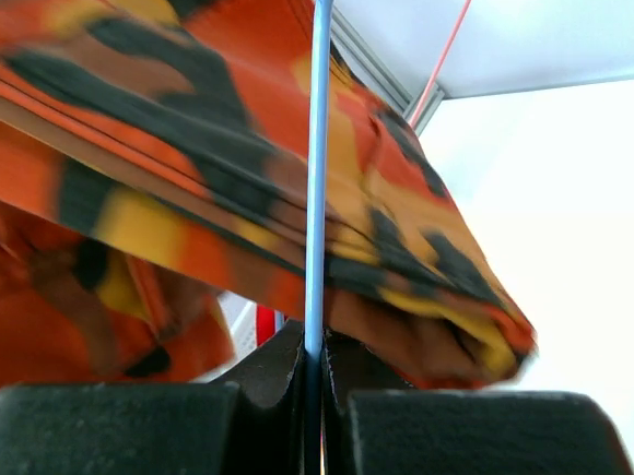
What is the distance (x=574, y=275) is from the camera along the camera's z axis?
1.593 ft

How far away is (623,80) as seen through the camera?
1.931ft

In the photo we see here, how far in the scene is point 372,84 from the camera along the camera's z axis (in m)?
0.940

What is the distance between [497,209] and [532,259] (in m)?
0.110

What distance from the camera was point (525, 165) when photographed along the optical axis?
629 millimetres

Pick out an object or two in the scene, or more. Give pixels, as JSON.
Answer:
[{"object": "patterned cloth", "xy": [194, 176]}, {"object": "light blue hanger wire", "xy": [315, 198]}]

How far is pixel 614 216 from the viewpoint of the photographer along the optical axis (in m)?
0.488

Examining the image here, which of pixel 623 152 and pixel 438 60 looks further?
pixel 438 60

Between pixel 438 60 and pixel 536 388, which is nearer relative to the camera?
pixel 536 388

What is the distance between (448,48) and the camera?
2.406 ft

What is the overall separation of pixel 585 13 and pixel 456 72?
26.4cm

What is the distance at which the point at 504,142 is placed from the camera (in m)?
0.684

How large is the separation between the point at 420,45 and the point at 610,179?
17.06 inches

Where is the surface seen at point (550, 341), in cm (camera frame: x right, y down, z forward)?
(25.9, 11.5, 46.5)

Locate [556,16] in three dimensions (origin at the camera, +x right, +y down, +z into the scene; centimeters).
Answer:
(33.2, -30.6, 58.6)

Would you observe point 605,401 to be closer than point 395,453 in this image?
No

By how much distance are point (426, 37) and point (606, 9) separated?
0.969 ft

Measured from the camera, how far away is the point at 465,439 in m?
0.031
